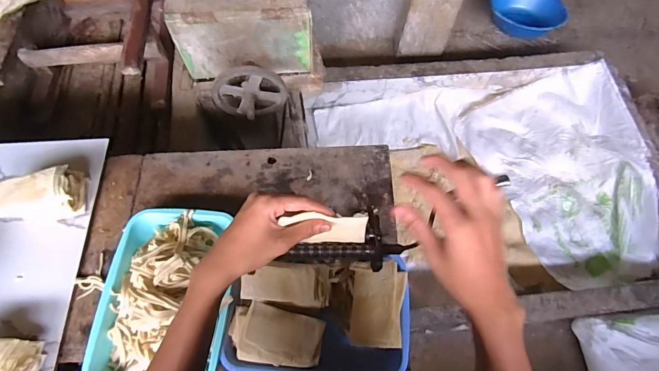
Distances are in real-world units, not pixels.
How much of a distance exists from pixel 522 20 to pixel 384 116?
1.001 m

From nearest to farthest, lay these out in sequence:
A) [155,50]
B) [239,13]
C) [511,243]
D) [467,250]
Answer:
1. [467,250]
2. [239,13]
3. [155,50]
4. [511,243]

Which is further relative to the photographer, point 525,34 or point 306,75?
point 525,34

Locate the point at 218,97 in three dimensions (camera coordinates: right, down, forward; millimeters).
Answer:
(-311, -248, 1053)

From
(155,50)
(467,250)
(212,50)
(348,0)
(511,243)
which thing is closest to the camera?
(467,250)

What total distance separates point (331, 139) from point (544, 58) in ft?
3.582

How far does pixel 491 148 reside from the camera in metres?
1.689

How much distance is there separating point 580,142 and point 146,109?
1.839 meters

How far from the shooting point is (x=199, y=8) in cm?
88.9

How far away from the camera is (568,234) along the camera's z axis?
5.163 ft

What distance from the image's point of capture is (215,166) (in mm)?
788

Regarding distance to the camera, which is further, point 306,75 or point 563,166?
point 563,166

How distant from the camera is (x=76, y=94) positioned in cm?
130.7

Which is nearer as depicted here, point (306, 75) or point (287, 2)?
point (287, 2)

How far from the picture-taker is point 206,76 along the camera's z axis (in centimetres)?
108.1

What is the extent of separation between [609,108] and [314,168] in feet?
5.092

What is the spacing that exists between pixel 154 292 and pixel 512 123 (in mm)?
1663

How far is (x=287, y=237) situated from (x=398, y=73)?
1444 millimetres

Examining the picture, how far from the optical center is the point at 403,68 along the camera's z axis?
1689 millimetres

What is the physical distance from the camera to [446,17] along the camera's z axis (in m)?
1.710

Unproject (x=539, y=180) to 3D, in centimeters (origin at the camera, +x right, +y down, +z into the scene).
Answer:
(92.1, -2.0, 163.7)

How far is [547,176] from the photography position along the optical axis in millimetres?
1635

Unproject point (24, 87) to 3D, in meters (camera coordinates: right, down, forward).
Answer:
(-1.021, -0.328, 1.262)
